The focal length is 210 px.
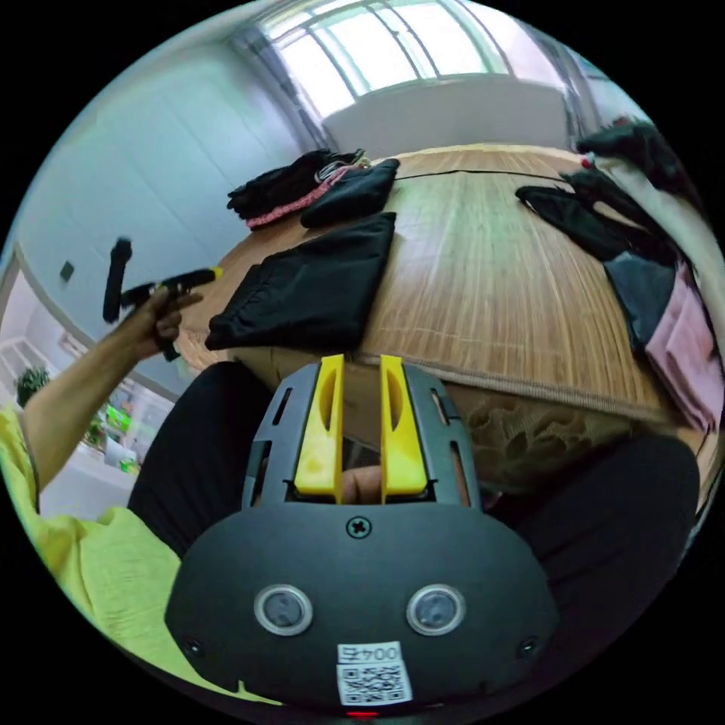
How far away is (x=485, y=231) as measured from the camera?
282 mm

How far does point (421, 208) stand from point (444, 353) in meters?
0.41

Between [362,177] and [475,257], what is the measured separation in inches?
21.35

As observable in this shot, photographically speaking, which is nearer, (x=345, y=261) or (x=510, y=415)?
(x=510, y=415)

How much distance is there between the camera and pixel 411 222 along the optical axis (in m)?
0.37

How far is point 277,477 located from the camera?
60 millimetres

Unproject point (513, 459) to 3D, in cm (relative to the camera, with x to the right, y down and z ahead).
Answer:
(15.7, 9.6, 17.6)

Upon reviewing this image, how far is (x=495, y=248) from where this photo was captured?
25.4 cm

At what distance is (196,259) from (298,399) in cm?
177.3

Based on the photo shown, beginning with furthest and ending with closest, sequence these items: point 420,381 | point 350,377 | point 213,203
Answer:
point 213,203 > point 350,377 > point 420,381

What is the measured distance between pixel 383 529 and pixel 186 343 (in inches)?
35.32

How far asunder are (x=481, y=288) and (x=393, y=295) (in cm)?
11.4

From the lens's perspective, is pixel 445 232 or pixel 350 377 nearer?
pixel 350 377

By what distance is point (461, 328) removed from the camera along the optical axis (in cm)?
20.9

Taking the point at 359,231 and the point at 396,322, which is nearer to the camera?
the point at 396,322

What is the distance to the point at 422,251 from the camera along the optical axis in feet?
0.99

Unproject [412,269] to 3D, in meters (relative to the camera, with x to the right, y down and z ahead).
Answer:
(0.072, -0.146, 0.287)

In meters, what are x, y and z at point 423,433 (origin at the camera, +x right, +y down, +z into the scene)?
(0.022, 0.024, 0.075)

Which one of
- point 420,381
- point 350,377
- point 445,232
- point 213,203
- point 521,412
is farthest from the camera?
point 213,203

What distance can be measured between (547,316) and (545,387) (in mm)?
88

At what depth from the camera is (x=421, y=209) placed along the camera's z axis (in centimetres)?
39.7

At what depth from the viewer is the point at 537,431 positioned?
152mm

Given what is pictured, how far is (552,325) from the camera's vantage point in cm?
16.6
